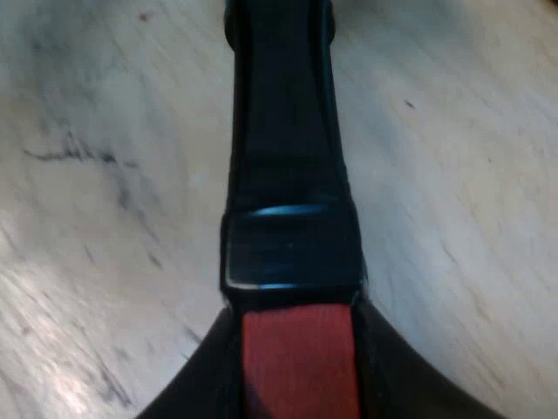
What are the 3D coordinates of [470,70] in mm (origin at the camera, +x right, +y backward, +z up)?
(66, -194, 54)

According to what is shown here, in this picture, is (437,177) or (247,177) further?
(437,177)

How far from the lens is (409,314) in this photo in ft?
0.53

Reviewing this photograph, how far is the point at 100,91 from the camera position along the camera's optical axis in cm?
19.2

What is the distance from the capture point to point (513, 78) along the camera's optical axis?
0.19 meters

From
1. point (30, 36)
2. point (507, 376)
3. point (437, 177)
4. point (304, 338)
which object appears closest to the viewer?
point (304, 338)

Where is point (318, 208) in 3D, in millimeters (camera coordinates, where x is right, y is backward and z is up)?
(6, -98, 2)

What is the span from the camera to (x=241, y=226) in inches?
3.80

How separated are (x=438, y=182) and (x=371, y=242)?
3.1 centimetres

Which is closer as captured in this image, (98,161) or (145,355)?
(145,355)

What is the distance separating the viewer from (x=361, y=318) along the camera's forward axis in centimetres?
9.3

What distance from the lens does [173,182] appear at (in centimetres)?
17.9

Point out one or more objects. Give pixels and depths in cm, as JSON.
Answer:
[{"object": "handle", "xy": [288, 131], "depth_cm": 10.4}]

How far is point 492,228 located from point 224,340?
114 mm

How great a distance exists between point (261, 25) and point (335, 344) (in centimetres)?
6.8

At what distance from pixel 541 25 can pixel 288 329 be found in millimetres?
171

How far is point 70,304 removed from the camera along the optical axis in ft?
0.54

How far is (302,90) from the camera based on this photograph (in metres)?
0.11
